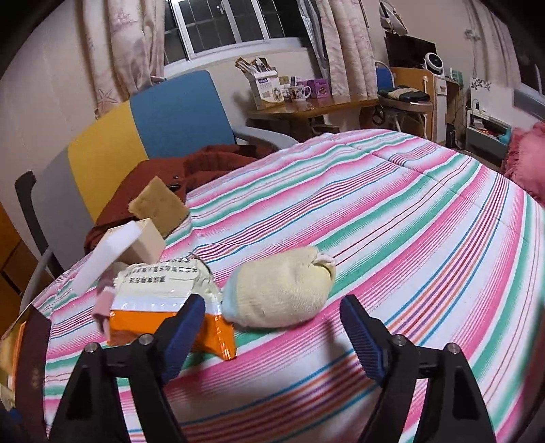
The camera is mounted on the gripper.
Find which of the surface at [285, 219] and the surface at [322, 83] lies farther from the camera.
the surface at [322, 83]
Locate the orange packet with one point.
[170, 306]
